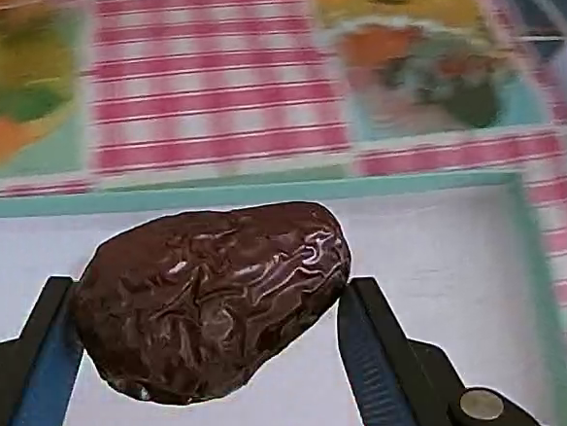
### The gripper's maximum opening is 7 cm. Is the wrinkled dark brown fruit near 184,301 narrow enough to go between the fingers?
Yes.

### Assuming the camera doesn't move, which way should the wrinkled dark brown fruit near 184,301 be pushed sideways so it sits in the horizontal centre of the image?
Right.

